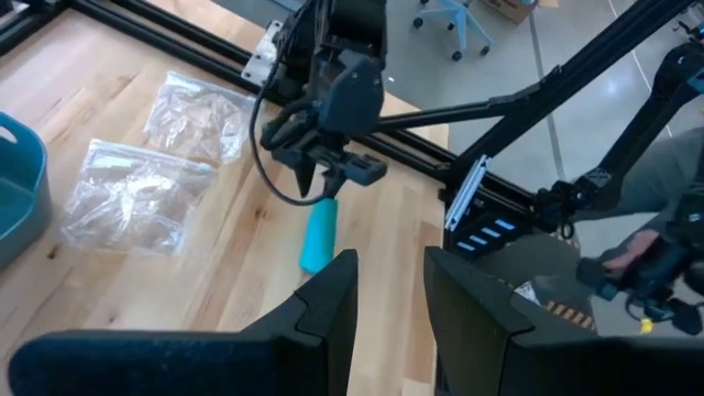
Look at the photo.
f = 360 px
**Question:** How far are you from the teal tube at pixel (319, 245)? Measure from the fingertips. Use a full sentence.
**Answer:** The distance separating the teal tube at pixel (319, 245) from the fingertips is 40.1 centimeters.

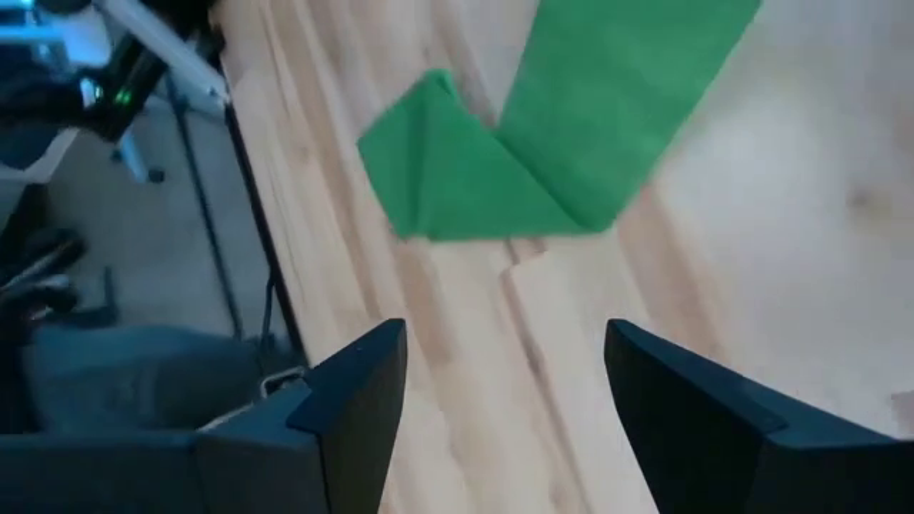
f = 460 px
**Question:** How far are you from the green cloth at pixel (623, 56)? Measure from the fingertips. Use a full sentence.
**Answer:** The distance separating the green cloth at pixel (623, 56) from the fingertips is 21.7 centimeters.

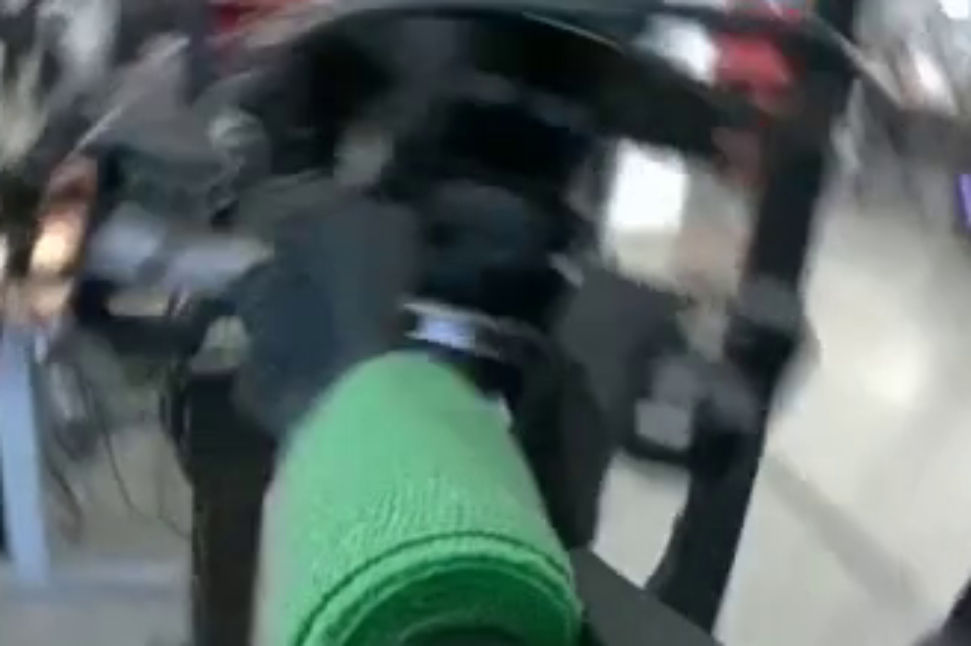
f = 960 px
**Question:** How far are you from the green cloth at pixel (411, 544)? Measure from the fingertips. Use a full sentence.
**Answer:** The distance separating the green cloth from the fingertips is 2.8 centimeters.

